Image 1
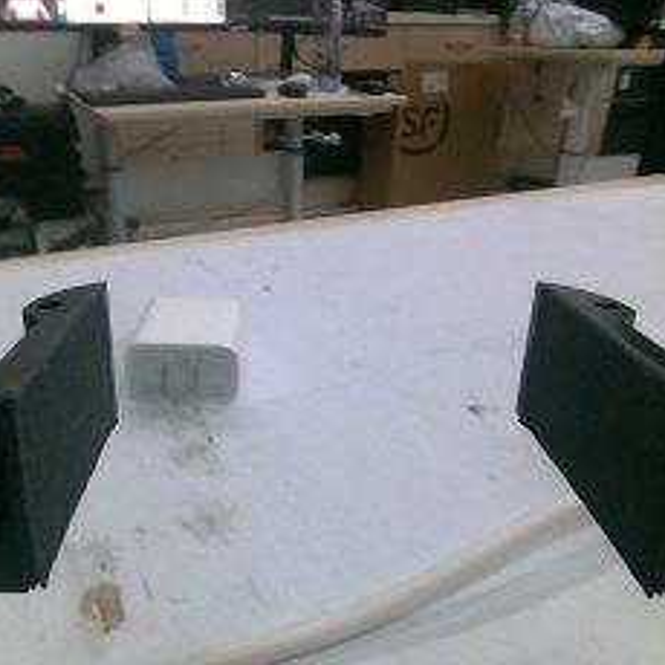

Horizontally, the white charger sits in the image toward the left.
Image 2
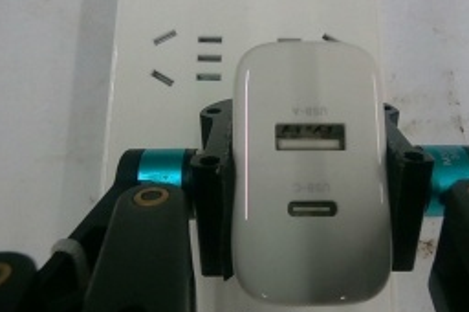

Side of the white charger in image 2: right.
